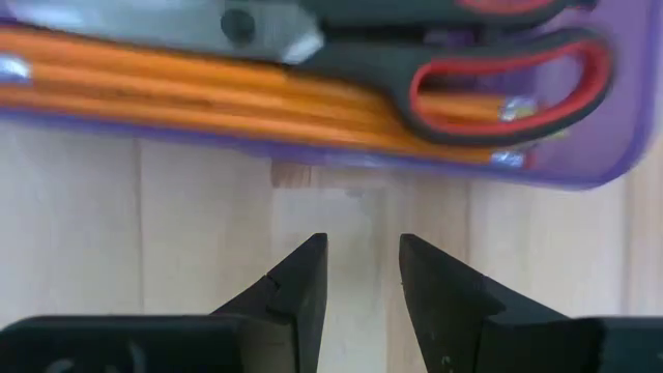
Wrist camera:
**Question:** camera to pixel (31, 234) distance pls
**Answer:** 11.0 centimeters

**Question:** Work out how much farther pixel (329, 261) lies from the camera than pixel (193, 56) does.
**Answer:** 5.1 centimeters

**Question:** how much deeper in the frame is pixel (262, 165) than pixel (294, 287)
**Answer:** 5.3 centimeters

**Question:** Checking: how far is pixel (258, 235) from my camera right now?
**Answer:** 12.3 centimeters

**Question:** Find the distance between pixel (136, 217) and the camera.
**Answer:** 11.5 centimeters

